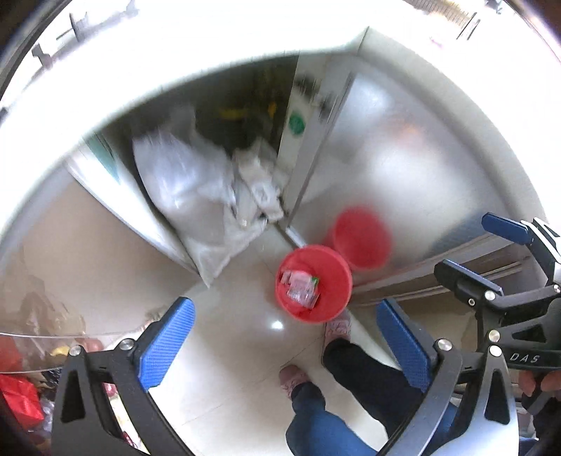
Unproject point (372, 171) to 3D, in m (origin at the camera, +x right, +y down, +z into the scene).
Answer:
(0.147, -0.102, 0.317)

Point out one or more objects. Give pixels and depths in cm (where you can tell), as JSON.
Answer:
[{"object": "crumpled clear wrapper", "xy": [300, 289]}, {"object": "pale floor tiles", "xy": [231, 337], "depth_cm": 70.3}, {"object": "bucket", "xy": [363, 237], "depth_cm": 44.9}, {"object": "shiny metal door panel", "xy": [403, 168], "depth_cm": 26.1}]

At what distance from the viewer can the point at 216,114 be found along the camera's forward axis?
0.45 metres

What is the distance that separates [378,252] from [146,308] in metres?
0.70

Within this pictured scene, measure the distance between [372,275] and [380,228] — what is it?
16.3cm

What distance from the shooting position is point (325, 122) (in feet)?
1.08

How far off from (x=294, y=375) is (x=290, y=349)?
0.11 meters

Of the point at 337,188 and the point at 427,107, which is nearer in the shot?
the point at 427,107

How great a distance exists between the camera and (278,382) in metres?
0.66

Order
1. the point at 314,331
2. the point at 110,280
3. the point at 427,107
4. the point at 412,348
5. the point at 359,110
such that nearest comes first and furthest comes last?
the point at 412,348
the point at 427,107
the point at 359,110
the point at 110,280
the point at 314,331

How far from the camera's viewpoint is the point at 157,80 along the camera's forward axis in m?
0.10

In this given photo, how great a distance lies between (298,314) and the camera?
62.6cm

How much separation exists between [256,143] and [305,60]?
0.30m

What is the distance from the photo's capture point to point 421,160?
0.23 m

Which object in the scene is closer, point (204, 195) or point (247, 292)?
point (204, 195)

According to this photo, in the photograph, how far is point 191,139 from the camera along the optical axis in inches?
14.72

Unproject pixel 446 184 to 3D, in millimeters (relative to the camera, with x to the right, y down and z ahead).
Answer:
(212, -64, 211)

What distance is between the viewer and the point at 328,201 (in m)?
0.48
